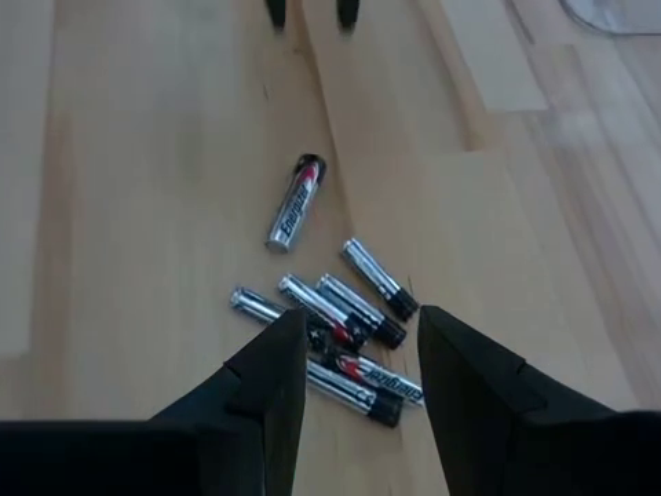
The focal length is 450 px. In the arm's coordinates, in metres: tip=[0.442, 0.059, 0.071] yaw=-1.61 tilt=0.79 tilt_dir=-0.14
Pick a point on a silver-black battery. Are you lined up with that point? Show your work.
Silver-black battery: pixel (309, 174)
Going straight down, the gripper lands at: (318, 374)
Gap right in the picture ≈ -0.005 m
Gap up in the picture ≈ 0.091 m
Picture right, in the arm's axes = (cos(yaw), sin(yaw)) = (cos(-1.61), sin(-1.61)) = (-0.039, -0.999)
Picture up, in the arm's axes = (-sin(yaw), cos(yaw)) = (0.999, -0.039)
Move = gap right × picture right + gap up × picture up = -0.005 × (-0.039, -0.999) + 0.091 × (0.999, -0.039) = (0.091, 0.001) m
New position = tip + move = (0.442, 0.059) + (0.091, 0.001) = (0.533, 0.060) m
Length of the move = √(0.091² + 0.001²) = 0.091 m
Lined up (within 0.02 m)? 0.091 ≥ 0.02, so no
